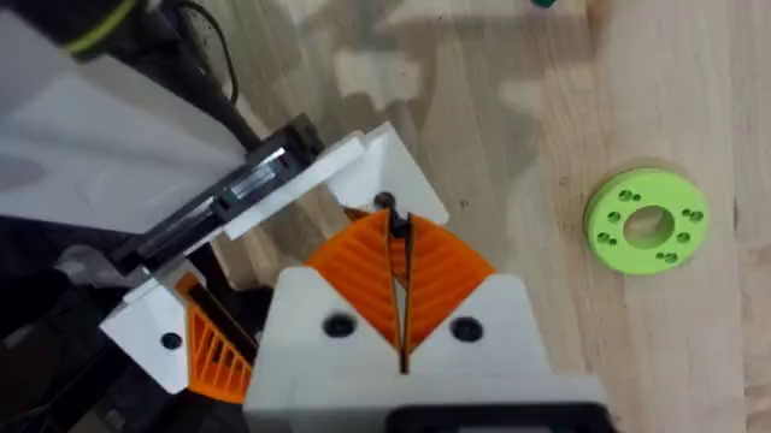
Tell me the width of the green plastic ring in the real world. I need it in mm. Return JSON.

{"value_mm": 92}

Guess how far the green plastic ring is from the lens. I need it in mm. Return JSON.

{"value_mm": 349}

